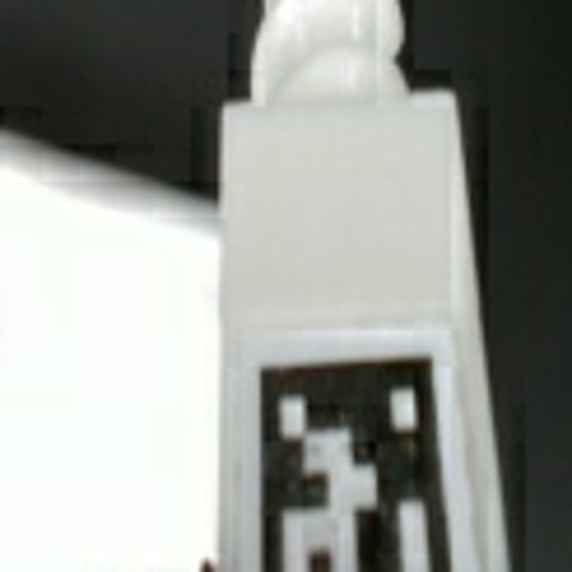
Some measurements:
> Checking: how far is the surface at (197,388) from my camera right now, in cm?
about 21.5 cm
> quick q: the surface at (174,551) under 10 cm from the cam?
no
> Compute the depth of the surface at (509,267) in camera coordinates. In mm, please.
about 225 mm
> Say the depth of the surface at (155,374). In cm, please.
about 21.4 cm
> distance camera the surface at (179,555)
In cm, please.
about 21.4 cm
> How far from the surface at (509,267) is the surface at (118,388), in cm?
about 11.9 cm
